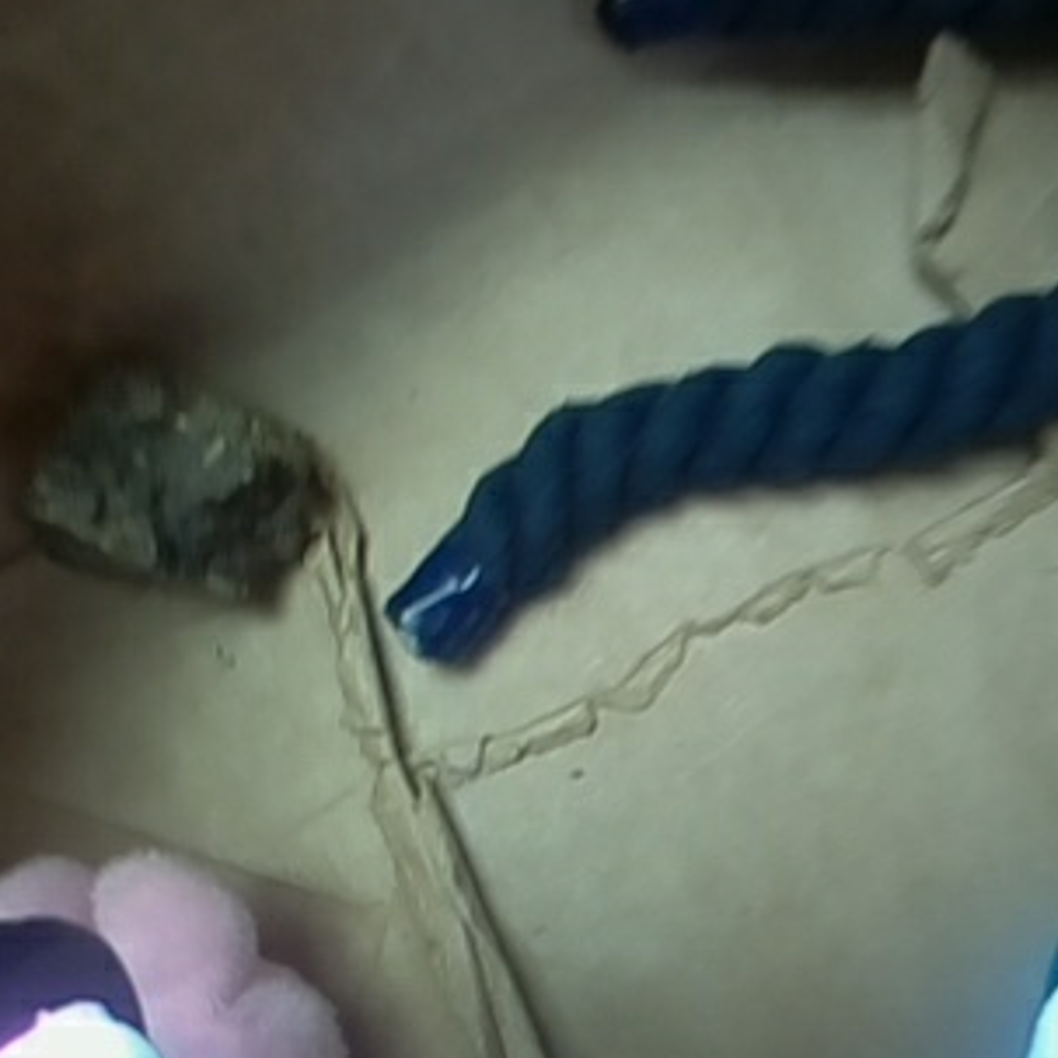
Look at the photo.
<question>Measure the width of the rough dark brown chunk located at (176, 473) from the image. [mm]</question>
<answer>26</answer>
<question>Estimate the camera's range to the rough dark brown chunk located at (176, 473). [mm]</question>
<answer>150</answer>
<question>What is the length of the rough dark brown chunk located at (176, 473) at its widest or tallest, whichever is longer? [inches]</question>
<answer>1.5</answer>
